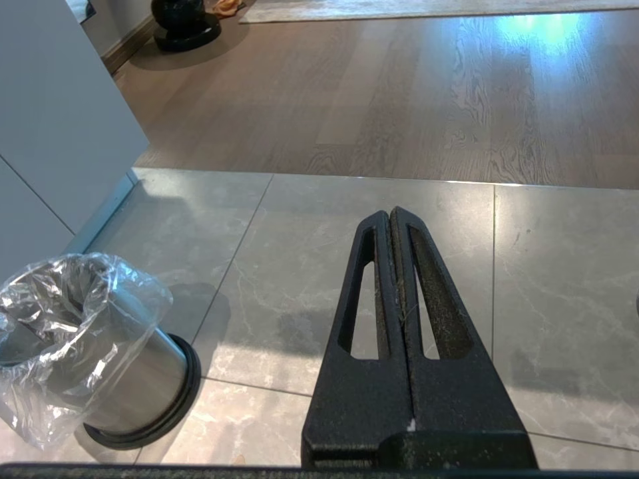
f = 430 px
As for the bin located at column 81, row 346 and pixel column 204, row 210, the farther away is pixel column 204, row 210.
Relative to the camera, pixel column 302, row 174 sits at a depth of 119 centimeters.
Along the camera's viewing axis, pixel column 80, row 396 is 60 centimeters out.
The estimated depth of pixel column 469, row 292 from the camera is 86 centimeters.
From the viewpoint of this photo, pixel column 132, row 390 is 72 centimeters away.
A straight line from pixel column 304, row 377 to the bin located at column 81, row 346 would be 38 centimeters long.
